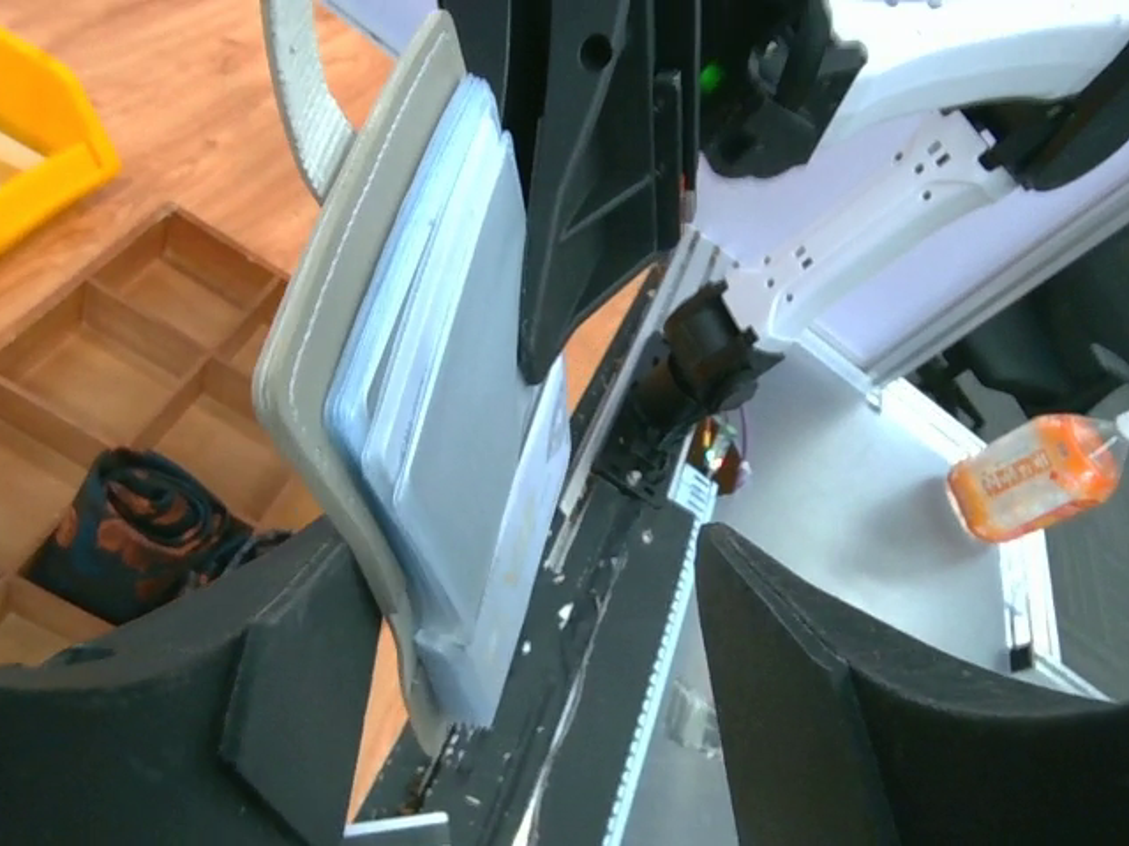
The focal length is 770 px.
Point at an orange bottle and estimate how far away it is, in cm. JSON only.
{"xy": [1043, 474], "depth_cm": 78.8}
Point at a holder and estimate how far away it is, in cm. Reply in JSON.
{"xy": [328, 335], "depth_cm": 10.5}
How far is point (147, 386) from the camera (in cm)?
47.9
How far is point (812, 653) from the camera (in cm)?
8.0
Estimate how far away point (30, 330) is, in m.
0.423
